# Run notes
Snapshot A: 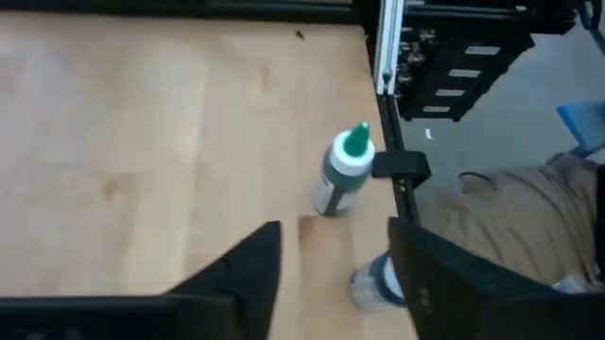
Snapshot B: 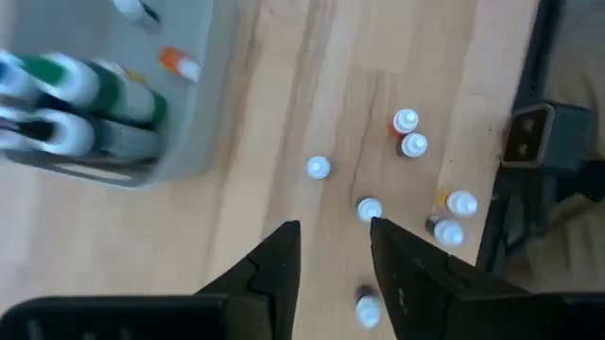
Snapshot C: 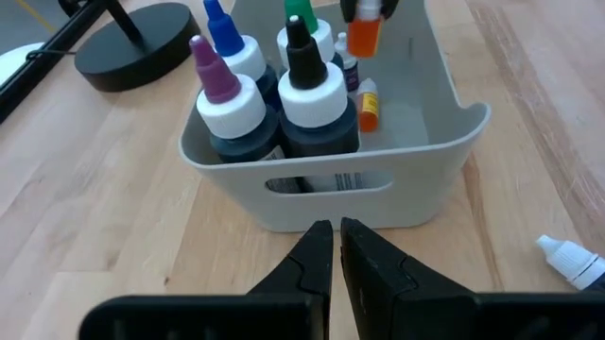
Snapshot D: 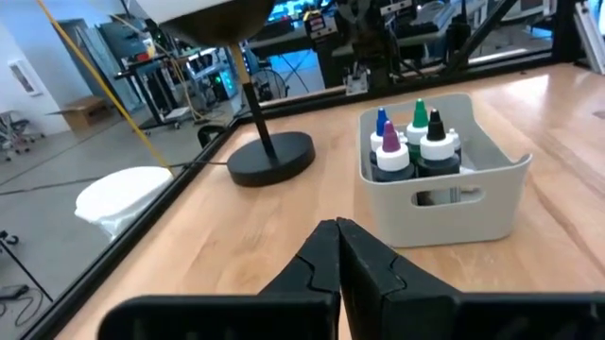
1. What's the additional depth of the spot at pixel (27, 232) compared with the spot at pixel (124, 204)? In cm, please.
129.7 centimetres.
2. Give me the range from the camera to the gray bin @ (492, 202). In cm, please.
25.1 centimetres.
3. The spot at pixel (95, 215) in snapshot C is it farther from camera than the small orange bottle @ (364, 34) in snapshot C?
Yep.
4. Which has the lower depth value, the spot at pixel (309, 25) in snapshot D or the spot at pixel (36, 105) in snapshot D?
The spot at pixel (309, 25) in snapshot D.
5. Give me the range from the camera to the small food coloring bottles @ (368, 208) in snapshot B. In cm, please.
22.7 centimetres.
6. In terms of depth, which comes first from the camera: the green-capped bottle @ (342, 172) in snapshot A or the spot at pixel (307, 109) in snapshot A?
The green-capped bottle @ (342, 172) in snapshot A.
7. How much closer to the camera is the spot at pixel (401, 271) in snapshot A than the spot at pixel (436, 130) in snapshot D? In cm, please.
16.8 centimetres.
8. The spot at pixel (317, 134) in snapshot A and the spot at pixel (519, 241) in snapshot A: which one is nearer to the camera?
The spot at pixel (317, 134) in snapshot A.
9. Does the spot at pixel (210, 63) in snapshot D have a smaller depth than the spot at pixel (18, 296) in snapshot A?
Nope.
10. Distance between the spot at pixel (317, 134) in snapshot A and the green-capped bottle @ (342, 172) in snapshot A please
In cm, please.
11.7 centimetres.
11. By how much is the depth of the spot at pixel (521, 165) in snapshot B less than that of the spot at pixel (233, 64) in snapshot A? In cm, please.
12.0 centimetres.
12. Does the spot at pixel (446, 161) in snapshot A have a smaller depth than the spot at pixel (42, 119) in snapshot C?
Nope.
